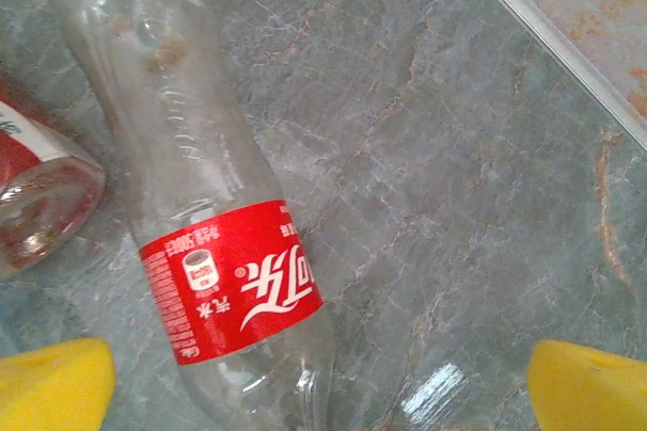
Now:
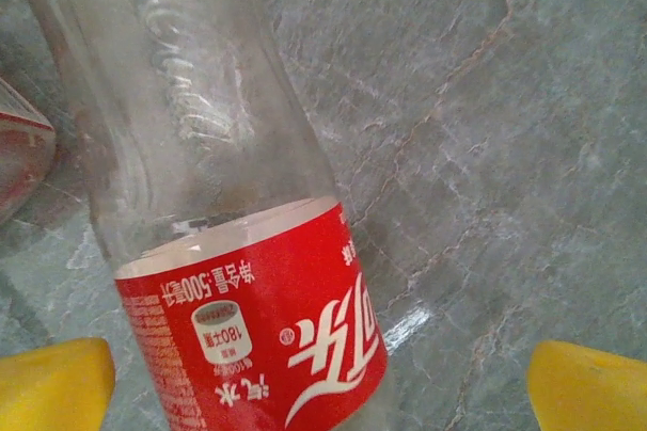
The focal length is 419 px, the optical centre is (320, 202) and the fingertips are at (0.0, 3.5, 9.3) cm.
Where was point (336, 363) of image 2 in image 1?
[274, 293]
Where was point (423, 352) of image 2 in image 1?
[373, 329]
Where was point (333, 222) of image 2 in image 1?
[274, 209]
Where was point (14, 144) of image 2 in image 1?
[77, 176]
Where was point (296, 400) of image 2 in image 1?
[247, 313]
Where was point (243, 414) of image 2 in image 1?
[214, 322]
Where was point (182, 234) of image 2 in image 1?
[177, 213]
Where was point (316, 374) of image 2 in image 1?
[260, 298]
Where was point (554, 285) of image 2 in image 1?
[475, 272]
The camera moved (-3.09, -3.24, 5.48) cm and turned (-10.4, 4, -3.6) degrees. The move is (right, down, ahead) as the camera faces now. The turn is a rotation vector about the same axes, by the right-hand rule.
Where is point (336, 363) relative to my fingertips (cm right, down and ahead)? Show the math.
In image 1: (274, 293)
Lens distortion: small
Without the rotation = (274, 293) rotated by (10.4, -4, 3.6) degrees = (242, 212)
Disparity in y = 212 - 363 = -151 px
Pixels from centre = 212 - 202 = 10 px
Depth = (focal length * move down - pixels from centre * move ahead) / disparity = (419 * (-3.24) - 10 * 5.48) / (-151) = (-1357.56 - 54.8) / (-151) = -1412.36 / (-151) = 9.4 cm
Right of the camera = (x - centre x) * depth / focal length = (336 - 320) * 9.4 / 419 = 0.4 cm
Down from the camera = (y - centre y) * depth / focal length = (363 - 202) * 9.4 / 419 = 3.6 cm
Offset = (right, down, depth) - fingertips = (0.4, 3.6, 9.4) - (0.0, 3.5, 9.3) = (0.4, 0.1, 0.1) cm
Between the fingers? yes
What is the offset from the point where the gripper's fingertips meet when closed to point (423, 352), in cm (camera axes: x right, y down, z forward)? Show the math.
In image 1: (373, 329)
Lens distortion: small
Without the rotation = (373, 329) rotated by (10.4, -4, 3.6) degrees = (337, 251)
Disparity in y = 251 - 352 = -101 px
Pixels from centre = 251 - 202 = 49 px
Depth = (focal length * move down - pixels from centre * move ahead) / disparity = (419 * (-3.24) - 49 * 5.48) / (-101) = (-1357.56 - 268.52) / (-101) = -1626.08 / (-101) = 16.1 cm
Right of the camera = (x - centre x) * depth / focal length = (423 - 320) * 16.1 / 419 = 4.0 cm
Down from the camera = (y - centre y) * depth / focal length = (352 - 202) * 16.1 / 419 = 5.8 cm
Offset = (right, down, depth) - fingertips = (4.0, 5.8, 16.1) - (0.0, 3.5, 9.3) = (4.0, 2.3, 6.8) cm
Between the fingers? no
